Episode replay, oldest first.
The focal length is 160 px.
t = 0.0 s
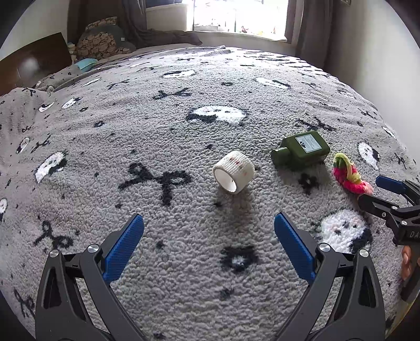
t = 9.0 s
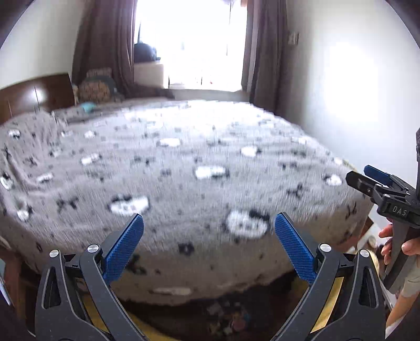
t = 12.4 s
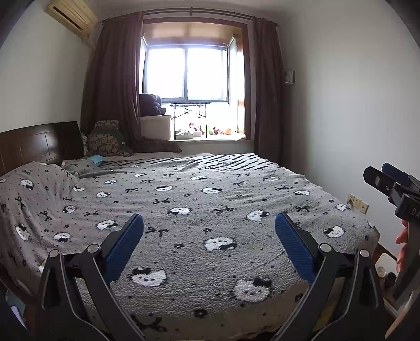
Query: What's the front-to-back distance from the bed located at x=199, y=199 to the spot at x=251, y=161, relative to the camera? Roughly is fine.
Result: about 640 millimetres
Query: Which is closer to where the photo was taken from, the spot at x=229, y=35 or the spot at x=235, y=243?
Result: the spot at x=235, y=243
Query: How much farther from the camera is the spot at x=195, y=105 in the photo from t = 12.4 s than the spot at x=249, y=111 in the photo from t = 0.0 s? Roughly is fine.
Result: 1969 millimetres
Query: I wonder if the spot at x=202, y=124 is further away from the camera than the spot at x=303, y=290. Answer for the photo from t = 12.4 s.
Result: yep
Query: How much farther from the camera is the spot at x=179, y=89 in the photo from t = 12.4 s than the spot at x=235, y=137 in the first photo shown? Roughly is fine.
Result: 2156 millimetres
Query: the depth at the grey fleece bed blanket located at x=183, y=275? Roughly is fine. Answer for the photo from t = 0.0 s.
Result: about 103 millimetres
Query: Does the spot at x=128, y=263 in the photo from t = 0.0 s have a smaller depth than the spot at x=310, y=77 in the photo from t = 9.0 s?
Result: yep
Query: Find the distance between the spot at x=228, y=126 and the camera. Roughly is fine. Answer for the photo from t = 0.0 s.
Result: about 227 millimetres
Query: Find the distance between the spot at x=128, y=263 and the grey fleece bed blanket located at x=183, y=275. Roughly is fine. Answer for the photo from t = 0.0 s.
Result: about 48 millimetres
